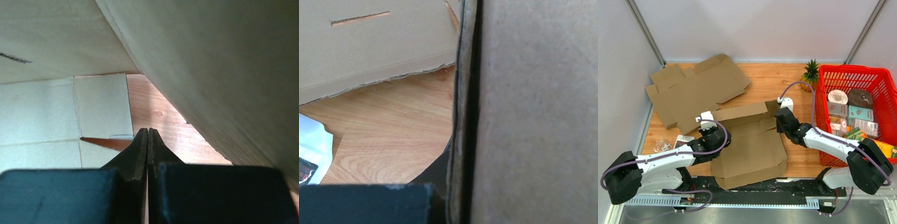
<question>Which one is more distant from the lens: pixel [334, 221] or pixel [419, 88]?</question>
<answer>pixel [419, 88]</answer>
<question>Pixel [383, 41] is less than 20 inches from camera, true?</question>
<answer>yes</answer>
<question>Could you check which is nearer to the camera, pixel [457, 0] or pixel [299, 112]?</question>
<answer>pixel [299, 112]</answer>
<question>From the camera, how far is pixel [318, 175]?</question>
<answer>8.6 inches</answer>
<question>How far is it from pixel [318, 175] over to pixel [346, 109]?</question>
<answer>2.4 inches</answer>
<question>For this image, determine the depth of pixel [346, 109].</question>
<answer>9.3 inches</answer>
